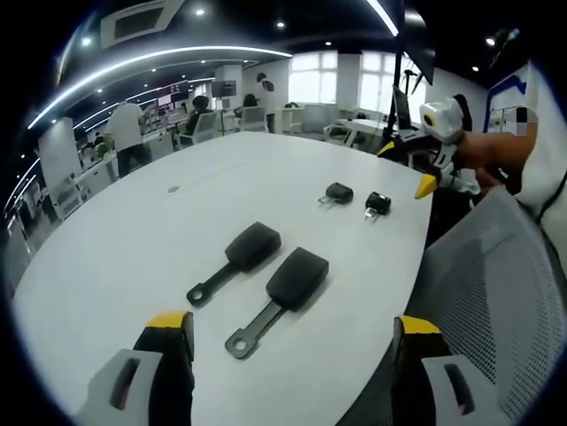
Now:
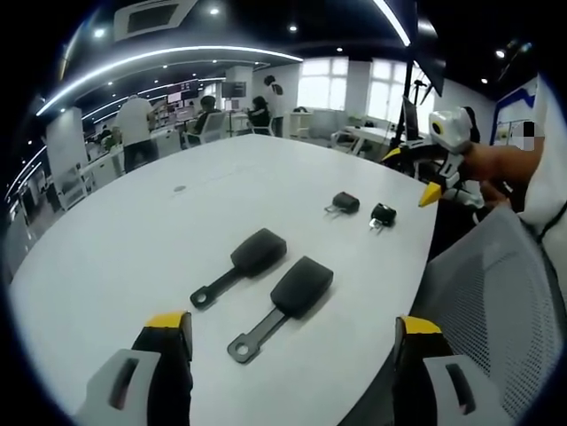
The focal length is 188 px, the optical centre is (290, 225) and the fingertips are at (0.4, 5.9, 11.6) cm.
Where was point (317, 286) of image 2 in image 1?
[312, 277]
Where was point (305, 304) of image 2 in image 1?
[301, 297]
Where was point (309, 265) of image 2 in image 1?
[304, 256]
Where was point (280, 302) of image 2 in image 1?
[276, 295]
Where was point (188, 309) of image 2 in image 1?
[187, 308]
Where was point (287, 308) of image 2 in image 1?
[283, 301]
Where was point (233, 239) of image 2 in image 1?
[227, 235]
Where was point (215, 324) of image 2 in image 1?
[211, 320]
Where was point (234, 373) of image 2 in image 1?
[232, 369]
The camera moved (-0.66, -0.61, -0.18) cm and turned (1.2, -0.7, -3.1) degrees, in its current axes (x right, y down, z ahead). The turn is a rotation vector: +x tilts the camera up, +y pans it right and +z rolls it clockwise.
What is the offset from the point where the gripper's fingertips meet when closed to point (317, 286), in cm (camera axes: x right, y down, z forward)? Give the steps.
Same point in image 1: (312, 277)
Lens distortion: small
With the camera's turn undone = (312, 277) rotated by (-1.2, 0.7, 3.1) degrees = (311, 283)
Disparity in x = 311 - 317 = -6 px, too small to triangulate
Depth ≈ 21.4 cm
Right of the camera ≈ 3.1 cm
Down from the camera ≈ 7.2 cm
From the fingertips = (right, down, depth) - fingertips = (3.1, 7.2, 21.4) - (0.4, 5.9, 11.6) = (2.7, 1.3, 9.8) cm
If I closed now, would that point be between the fingertips? no
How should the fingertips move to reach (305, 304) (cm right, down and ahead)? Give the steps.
Same point in image 1: (301, 297)
Lens distortion: small
With the camera's turn undone = (301, 297) rotated by (-1.2, 0.7, 3.1) degrees = (299, 302)
Disparity in x = 299 - 305 = -6 px, too small to triangulate
Depth ≈ 20.0 cm
Right of the camera ≈ 1.6 cm
Down from the camera ≈ 9.0 cm
From the fingertips = (right, down, depth) - fingertips = (1.6, 9.0, 20.0) - (0.4, 5.9, 11.6) = (1.2, 3.1, 8.4) cm
If I closed now, would that point be between the fingertips? no
